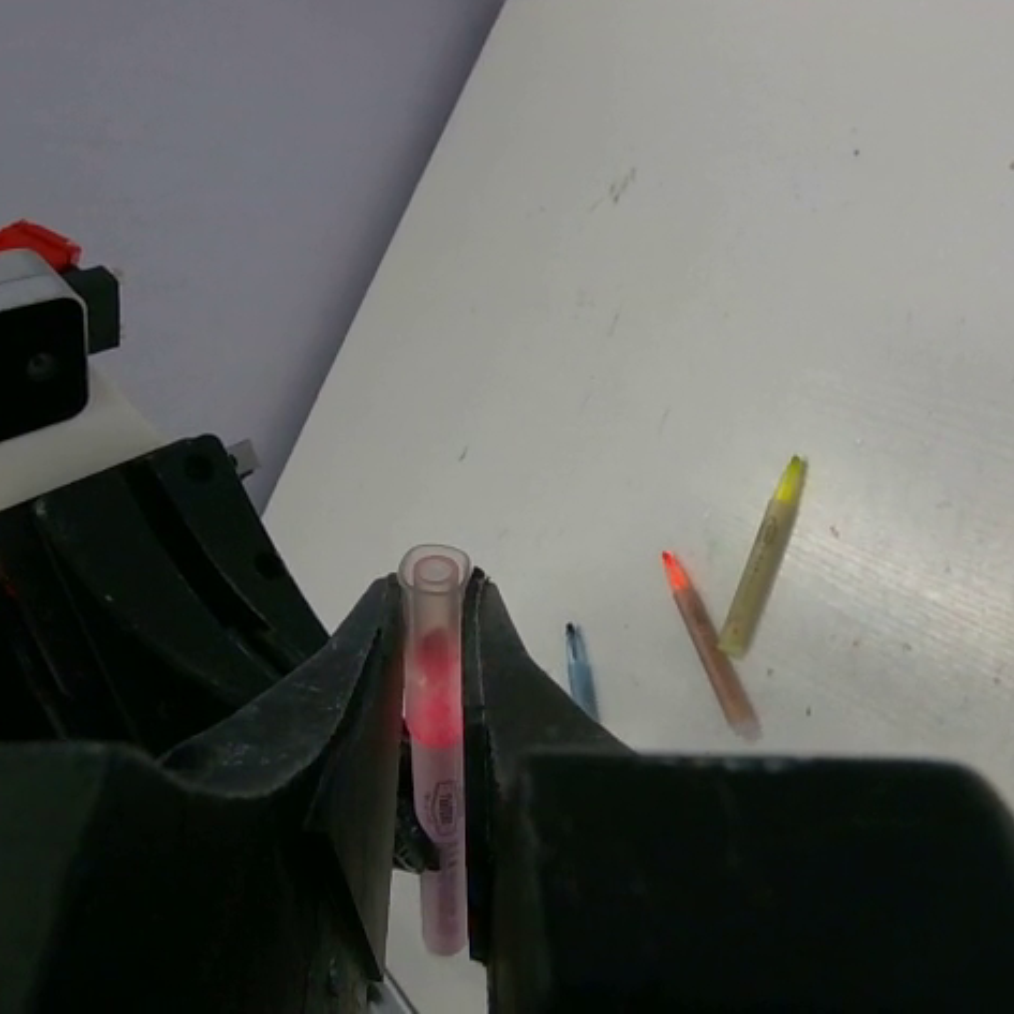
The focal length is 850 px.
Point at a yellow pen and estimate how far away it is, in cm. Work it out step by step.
Position in the image: (774, 532)
Edge pixels: (729, 655), (802, 460)
Apparent span = sqrt((802 - 729)^2 + (655 - 460)^2) = 208 px
Physical span: about 10.6 cm
Depth = focal length * physical span / apparent span = 850 * 10.6 / 208 = 43.3 cm
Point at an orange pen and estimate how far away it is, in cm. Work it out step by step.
Position in the image: (740, 714)
Edge pixels: (664, 554), (752, 740)
Apparent span = sqrt((752 - 664)^2 + (740 - 554)^2) = 206 px
Physical span: about 10.8 cm
Depth = focal length * physical span / apparent span = 850 * 10.8 / 206 = 44.6 cm
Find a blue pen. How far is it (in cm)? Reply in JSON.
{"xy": [579, 665], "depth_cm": 48.7}
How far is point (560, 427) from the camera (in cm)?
55.8
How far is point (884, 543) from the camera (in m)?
0.393
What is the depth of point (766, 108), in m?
0.515
